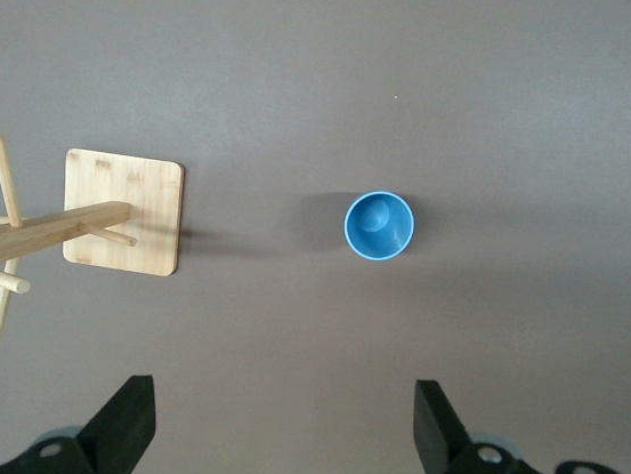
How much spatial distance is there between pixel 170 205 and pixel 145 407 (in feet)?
1.619

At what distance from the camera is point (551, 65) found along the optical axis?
0.565m

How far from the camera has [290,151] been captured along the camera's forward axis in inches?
23.47

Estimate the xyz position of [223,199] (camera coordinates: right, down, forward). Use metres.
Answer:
(-0.128, -0.052, 0.611)

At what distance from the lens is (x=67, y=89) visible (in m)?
0.592

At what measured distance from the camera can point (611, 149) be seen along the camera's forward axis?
581 mm

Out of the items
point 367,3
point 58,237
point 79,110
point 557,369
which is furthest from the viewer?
point 557,369

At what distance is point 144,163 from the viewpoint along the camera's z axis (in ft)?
1.953

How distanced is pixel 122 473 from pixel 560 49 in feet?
2.125

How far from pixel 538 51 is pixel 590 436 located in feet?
1.822

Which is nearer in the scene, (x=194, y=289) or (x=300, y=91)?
(x=300, y=91)

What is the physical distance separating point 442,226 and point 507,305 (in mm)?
148

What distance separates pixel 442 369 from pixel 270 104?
44.6 cm

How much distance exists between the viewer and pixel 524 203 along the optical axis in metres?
0.598

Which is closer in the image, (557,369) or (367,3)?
(367,3)

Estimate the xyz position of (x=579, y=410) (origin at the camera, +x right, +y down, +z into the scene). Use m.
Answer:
(0.388, 0.255, 0.648)

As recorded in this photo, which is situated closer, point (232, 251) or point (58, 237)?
point (58, 237)

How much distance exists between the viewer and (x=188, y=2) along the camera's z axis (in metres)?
0.566

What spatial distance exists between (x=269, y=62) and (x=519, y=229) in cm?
40.4

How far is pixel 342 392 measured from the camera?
2.153ft

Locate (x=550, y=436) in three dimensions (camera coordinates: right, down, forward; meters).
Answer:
(0.351, 0.298, 0.657)

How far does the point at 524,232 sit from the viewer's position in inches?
23.80

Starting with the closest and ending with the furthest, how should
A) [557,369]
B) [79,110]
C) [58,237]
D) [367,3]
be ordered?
[58,237] → [367,3] → [79,110] → [557,369]
